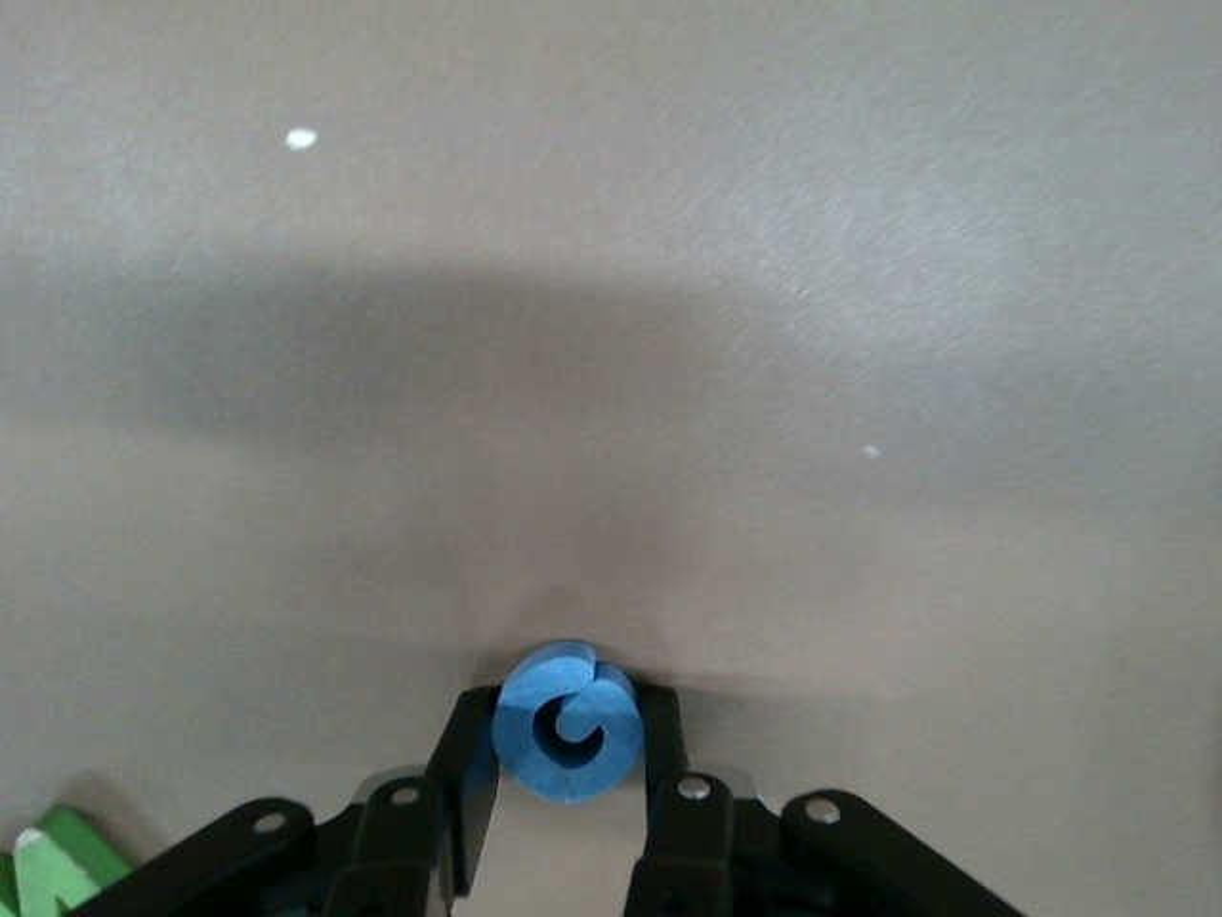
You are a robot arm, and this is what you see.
| breadth of the round blue letter | 31 mm. |
| the round blue letter distance from lens | 149 mm. |
